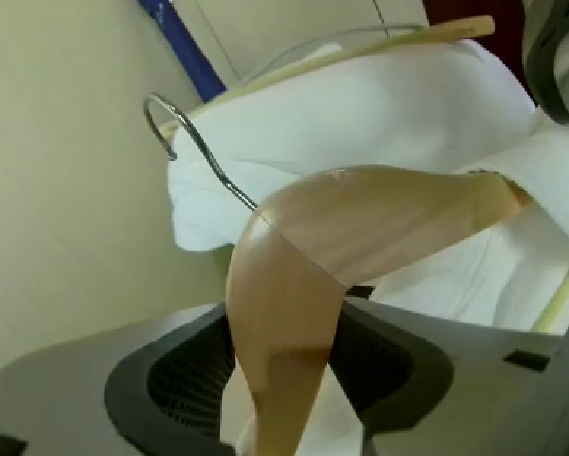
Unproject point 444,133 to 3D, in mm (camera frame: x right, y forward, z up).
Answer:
(139, 155, 76)

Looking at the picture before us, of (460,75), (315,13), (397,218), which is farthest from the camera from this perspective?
(315,13)

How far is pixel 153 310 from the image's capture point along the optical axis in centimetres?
30.7

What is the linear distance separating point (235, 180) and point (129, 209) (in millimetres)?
217

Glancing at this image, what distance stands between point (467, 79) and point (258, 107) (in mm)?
209

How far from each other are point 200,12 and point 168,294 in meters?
0.607

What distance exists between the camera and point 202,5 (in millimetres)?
333

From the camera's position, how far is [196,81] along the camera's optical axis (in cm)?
37.0

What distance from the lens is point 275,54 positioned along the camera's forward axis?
40.7cm

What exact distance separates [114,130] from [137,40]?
231 mm

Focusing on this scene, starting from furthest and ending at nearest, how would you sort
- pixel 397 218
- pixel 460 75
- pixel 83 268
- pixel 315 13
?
pixel 315 13 > pixel 83 268 > pixel 460 75 > pixel 397 218

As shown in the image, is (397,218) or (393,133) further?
(393,133)

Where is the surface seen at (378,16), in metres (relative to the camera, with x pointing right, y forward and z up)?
(0.204, 0.312, 0.428)

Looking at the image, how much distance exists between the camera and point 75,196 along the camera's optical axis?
221 mm

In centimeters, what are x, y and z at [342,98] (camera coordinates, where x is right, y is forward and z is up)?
(5.3, 17.1, 11.3)

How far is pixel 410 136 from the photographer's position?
160mm

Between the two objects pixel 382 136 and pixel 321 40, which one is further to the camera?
pixel 321 40

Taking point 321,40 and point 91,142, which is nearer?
point 91,142

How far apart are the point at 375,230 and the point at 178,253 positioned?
1.184 ft

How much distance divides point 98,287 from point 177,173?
194 mm

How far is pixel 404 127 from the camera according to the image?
16.1 centimetres

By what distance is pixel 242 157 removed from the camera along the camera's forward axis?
188 mm

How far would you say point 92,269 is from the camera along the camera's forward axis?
235mm
